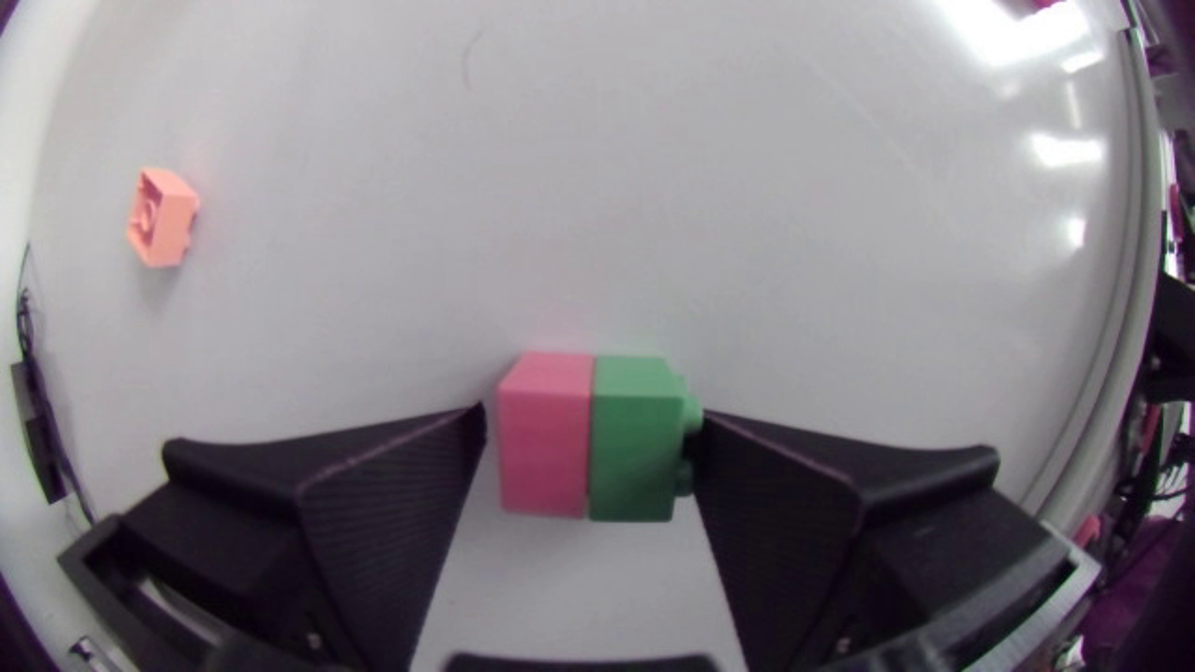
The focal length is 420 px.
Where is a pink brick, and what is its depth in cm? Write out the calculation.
Pixel: (546, 389)
Opposite edges: (499, 432), (588, 437)
Size in the image = √((588 − 499)² + (437 − 432)²) = 89 px
True size ≈ 1.8 cm
Distance = focal length × true size ÷ size in the image = 420 × 1.8 ÷ 89 = 8.5 cm
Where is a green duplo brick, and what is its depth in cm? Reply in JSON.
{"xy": [645, 413], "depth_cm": 8.0}
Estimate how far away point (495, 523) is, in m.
0.122
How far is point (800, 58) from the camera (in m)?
0.099
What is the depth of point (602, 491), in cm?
8.2
